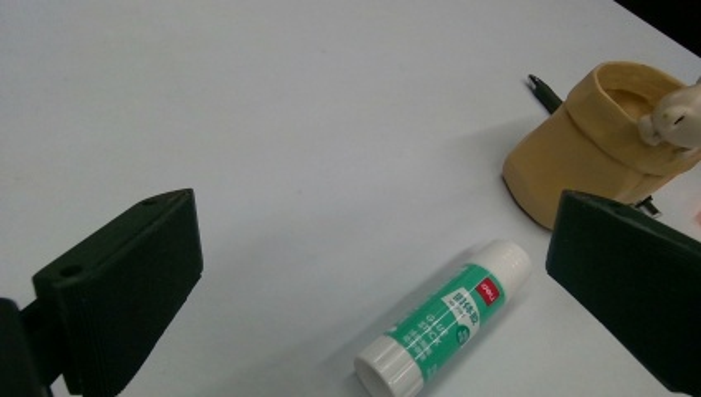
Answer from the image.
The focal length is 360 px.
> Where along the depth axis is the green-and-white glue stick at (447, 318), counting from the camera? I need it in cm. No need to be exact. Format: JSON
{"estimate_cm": 15}
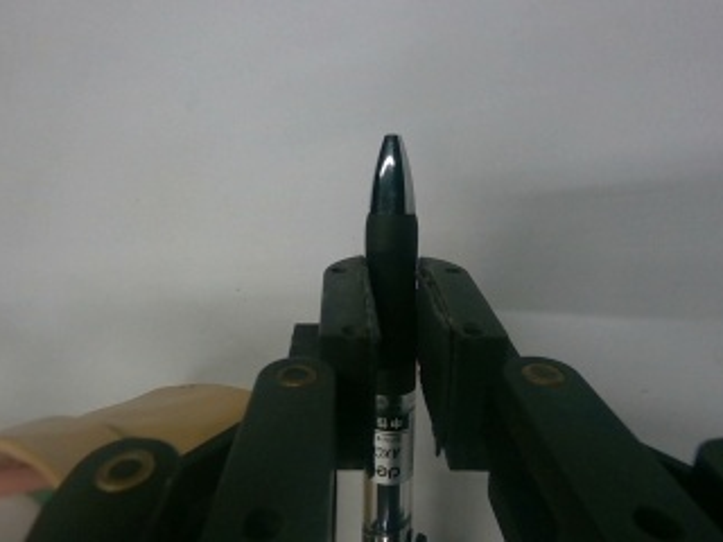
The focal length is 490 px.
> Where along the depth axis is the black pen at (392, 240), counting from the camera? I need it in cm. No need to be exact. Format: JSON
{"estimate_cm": 9}
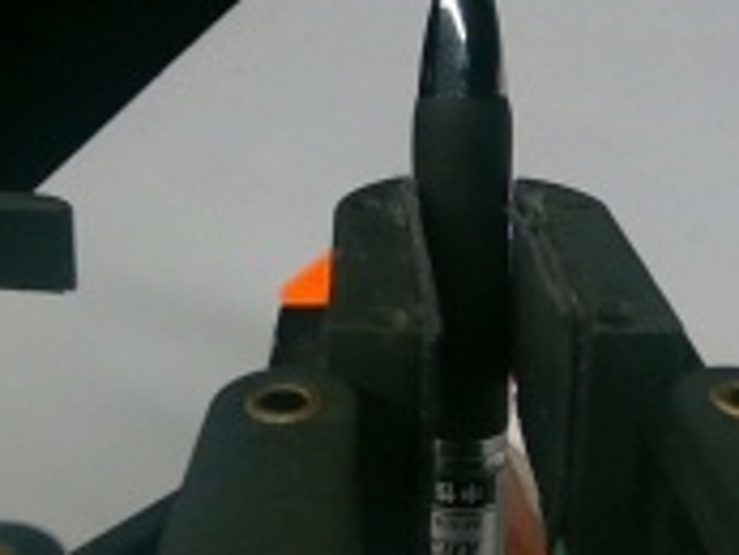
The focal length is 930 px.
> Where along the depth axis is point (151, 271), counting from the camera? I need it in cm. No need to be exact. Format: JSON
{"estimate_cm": 45}
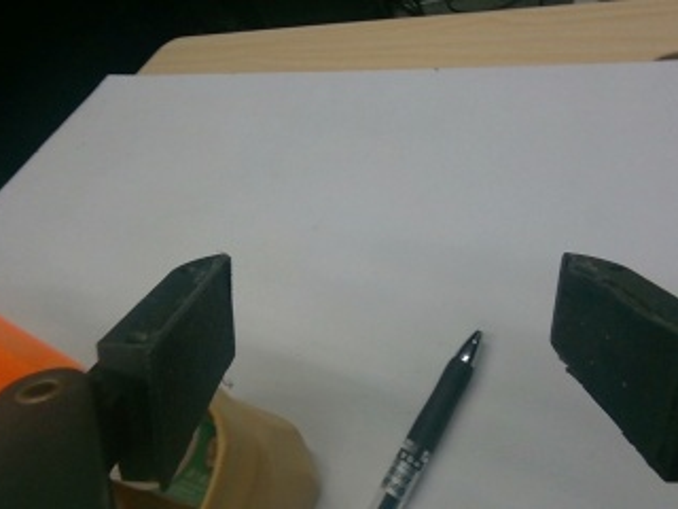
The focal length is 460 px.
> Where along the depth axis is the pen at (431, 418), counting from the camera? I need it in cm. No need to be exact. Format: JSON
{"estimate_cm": 18}
